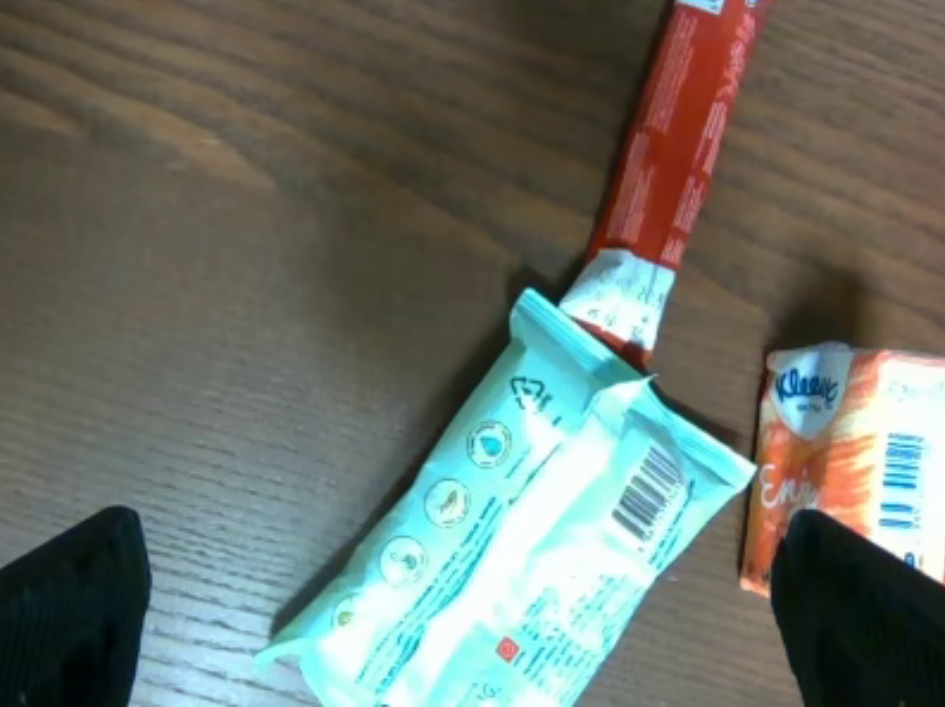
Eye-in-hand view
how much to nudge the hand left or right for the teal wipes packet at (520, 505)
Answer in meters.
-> right by 0.018 meters
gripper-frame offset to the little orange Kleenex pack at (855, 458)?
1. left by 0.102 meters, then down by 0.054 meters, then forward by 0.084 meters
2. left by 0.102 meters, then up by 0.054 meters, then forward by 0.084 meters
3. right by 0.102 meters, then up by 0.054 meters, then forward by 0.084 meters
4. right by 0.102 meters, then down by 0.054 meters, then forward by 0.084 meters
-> 4
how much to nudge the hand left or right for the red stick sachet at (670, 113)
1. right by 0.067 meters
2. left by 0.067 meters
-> 1
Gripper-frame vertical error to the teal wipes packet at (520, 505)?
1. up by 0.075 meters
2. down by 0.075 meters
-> 2
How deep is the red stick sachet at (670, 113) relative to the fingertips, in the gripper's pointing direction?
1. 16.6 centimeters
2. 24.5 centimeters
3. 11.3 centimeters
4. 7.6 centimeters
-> 1
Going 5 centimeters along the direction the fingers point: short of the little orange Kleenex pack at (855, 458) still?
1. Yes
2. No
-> 1
